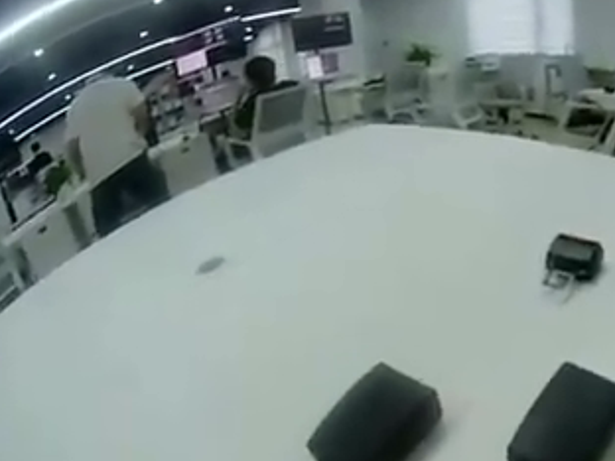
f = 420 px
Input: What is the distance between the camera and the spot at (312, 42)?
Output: Estimated at 12.4 ft.
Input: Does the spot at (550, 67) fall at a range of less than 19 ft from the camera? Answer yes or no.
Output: yes
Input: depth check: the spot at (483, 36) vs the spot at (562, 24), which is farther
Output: The spot at (483, 36) is the more distant one.
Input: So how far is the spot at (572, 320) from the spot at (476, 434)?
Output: ~0.5 ft
